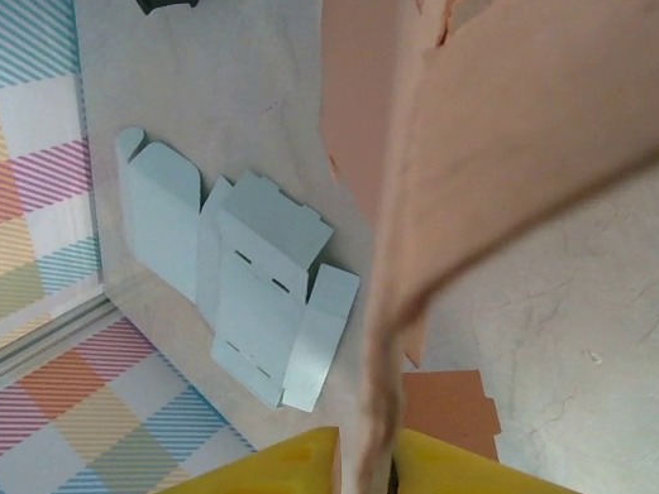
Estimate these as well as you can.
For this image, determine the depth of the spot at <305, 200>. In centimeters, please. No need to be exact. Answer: 40
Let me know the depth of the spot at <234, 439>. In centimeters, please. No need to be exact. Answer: 77
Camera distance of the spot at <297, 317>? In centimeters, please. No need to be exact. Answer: 44
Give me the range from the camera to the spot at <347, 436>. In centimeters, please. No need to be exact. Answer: 8
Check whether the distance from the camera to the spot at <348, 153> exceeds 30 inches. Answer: no
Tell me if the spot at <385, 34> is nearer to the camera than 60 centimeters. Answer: yes
